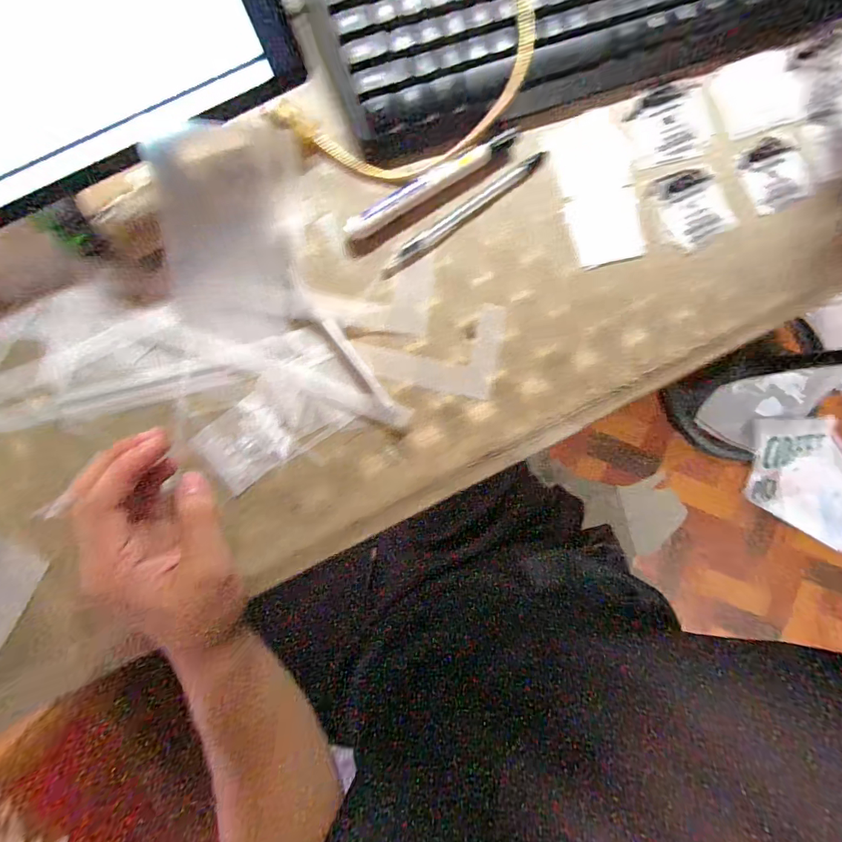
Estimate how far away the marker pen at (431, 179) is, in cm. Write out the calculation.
Edge pixels: (345, 237), (517, 131)
True size parallel to the image plane ≈ 14.6 cm
Apparent size = √((517 − 345)² + (237 − 131)²) = 202 px
Focal length ≈ 420 px
Depth = focal length × true size / apparent size = 420 × 14.6 / 202 = 30.4 cm
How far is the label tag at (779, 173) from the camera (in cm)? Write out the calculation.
Edge pixels: (759, 138), (792, 204)
True size parallel to the image plane ≈ 5.9 cm
Apparent size = √((792 − 759)² + (204 − 138)²) = 74 px
Depth = focal length × true size / apparent size = 420 × 5.9 / 74 = 33.5 cm
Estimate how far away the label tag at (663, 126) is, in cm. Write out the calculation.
Edge pixels: (628, 135), (709, 115)
True size parallel to the image plane ≈ 6.5 cm
Apparent size = √((709 − 628)² + (135 − 115)²) = 83 px
Depth = focal length × true size / apparent size = 420 × 6.5 / 83 = 32.9 cm
